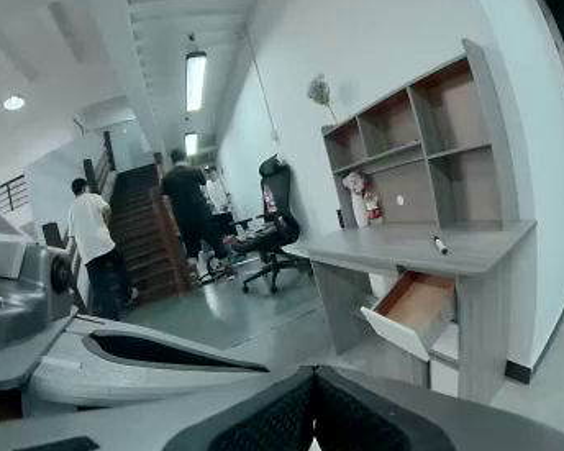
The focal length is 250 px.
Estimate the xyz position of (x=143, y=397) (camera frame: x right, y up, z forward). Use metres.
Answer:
(-0.046, -0.054, 0.065)

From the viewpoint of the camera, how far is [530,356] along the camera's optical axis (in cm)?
60.1

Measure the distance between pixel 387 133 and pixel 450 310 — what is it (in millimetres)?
878

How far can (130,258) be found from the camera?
319.5 centimetres

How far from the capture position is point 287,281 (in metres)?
2.210

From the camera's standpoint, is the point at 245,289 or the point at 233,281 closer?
the point at 245,289

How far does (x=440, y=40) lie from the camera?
2.297 ft

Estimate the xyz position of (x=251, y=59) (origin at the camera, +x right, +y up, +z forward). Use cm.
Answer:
(-35.1, 173.7, 238.0)

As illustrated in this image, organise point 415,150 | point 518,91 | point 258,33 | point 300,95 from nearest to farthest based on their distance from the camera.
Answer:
1. point 518,91
2. point 415,150
3. point 300,95
4. point 258,33

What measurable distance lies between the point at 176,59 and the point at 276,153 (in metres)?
1.696

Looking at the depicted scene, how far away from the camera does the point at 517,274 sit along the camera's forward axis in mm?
629

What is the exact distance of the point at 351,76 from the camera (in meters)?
1.204

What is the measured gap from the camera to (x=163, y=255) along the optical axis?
312.0cm

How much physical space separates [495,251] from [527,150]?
1.318ft

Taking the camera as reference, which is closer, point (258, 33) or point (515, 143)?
point (515, 143)

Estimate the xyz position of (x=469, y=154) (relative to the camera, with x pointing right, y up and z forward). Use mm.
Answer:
(673, 272, 739)

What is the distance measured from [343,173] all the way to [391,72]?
0.575 meters

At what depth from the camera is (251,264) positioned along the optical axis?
123.88 inches

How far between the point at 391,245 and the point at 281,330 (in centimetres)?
92.4

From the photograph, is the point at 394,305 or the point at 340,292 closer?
the point at 394,305

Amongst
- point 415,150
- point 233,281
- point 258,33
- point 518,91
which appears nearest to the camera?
point 518,91

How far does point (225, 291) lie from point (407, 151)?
7.003 ft

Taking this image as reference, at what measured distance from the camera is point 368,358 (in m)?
1.221
